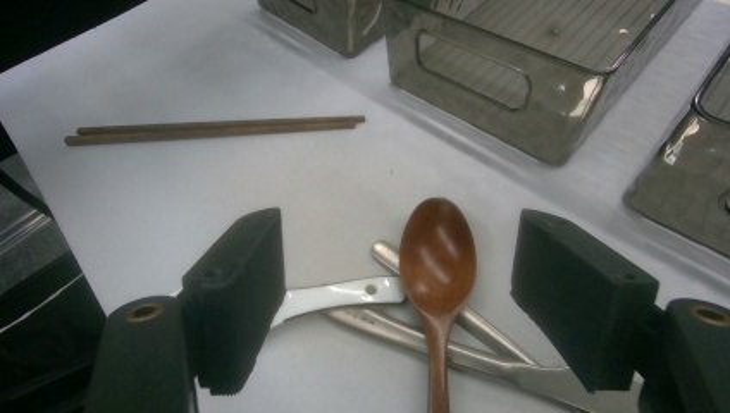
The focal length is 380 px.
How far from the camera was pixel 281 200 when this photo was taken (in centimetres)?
26.0

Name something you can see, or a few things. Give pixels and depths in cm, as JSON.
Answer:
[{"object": "brown wooden spoon", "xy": [434, 265], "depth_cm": 19.6}]

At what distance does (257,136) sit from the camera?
297 millimetres

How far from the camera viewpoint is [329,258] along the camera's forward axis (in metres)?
0.232

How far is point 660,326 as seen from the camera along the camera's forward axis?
0.212ft

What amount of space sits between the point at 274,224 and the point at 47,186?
1.023ft

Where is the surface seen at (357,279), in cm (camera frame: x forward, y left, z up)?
(20.8, 0.4, -4.1)

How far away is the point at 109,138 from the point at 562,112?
13.51 inches

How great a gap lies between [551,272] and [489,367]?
116 millimetres

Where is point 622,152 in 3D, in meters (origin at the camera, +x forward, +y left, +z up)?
(0.245, -0.170, 0.036)

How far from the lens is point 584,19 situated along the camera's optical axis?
319 mm

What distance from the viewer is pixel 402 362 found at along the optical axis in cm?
19.4

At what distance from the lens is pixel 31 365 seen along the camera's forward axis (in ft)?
0.929

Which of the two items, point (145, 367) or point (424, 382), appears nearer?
point (145, 367)

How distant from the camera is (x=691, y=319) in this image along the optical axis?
0.199 ft

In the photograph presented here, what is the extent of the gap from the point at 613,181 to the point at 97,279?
13.39 inches

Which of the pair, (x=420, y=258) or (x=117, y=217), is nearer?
(x=420, y=258)

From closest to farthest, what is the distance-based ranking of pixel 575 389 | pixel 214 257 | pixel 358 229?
pixel 214 257 < pixel 575 389 < pixel 358 229
